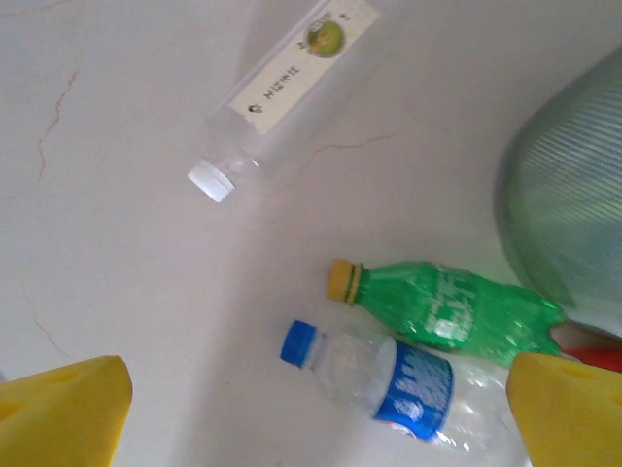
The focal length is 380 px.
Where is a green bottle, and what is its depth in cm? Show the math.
Location: (443, 308)
Edges: (330, 279), (550, 335)
Size in the image = sqrt((550 - 330)^2 + (335 - 279)^2) = 227 px
Real size ≈ 15.3 cm
Depth = focal length * real size / size in the image = 380 * 15.3 / 227 = 25.6 cm
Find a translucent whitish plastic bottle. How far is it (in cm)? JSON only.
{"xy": [264, 125], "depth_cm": 25.5}
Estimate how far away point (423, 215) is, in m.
0.312
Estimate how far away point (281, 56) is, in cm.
26.2
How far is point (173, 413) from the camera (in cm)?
28.5
